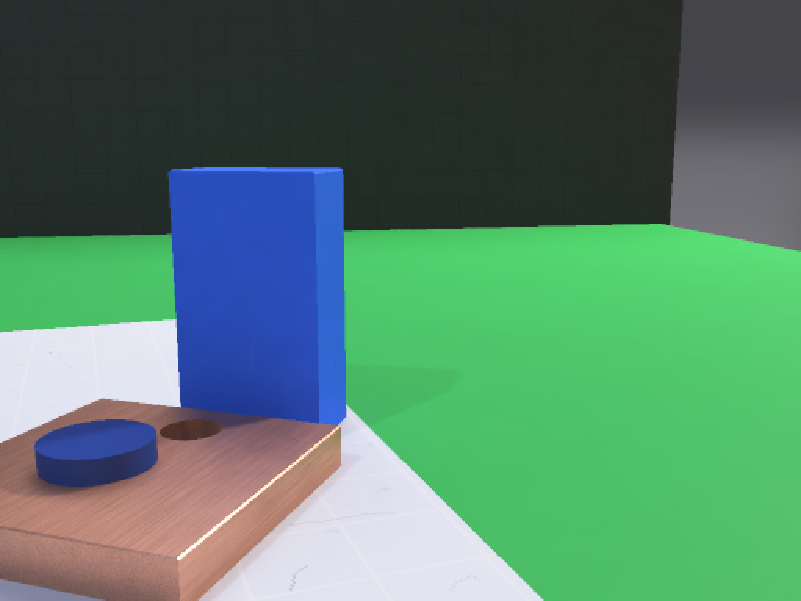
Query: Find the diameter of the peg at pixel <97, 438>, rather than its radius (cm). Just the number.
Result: 4
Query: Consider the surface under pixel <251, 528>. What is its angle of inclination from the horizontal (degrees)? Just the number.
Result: 90
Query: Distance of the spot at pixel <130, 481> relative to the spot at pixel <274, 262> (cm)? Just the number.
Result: 9
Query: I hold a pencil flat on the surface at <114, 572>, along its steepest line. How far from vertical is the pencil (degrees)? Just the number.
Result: 0
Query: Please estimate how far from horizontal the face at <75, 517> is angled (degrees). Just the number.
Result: 0
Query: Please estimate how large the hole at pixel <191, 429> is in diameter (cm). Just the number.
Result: 2
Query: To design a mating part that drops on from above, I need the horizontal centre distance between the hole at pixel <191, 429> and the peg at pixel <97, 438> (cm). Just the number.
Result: 4
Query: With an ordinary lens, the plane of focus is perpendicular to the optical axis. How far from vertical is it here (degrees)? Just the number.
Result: 11
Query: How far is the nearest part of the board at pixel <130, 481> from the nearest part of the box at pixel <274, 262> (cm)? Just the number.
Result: 1
